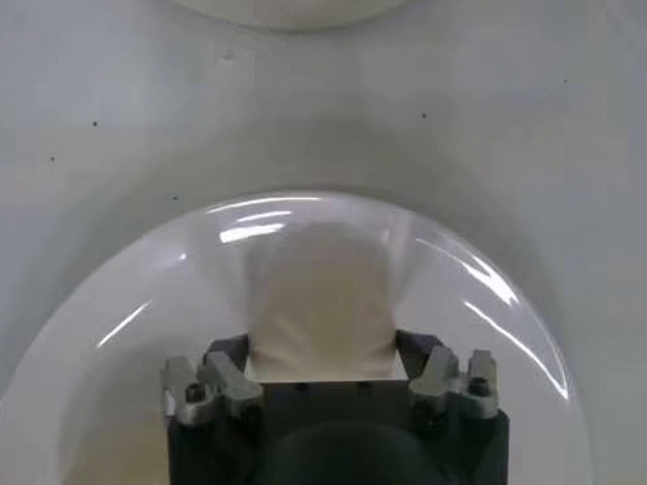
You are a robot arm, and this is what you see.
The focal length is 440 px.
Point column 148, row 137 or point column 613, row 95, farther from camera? Probably point column 613, row 95.
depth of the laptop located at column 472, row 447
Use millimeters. No laptop in view, so I can't say.
